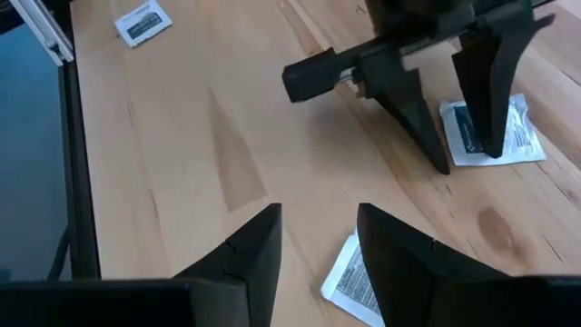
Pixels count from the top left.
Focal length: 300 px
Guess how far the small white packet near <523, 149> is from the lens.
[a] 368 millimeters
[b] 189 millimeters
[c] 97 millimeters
[b]
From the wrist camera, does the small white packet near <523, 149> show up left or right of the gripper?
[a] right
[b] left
[a]
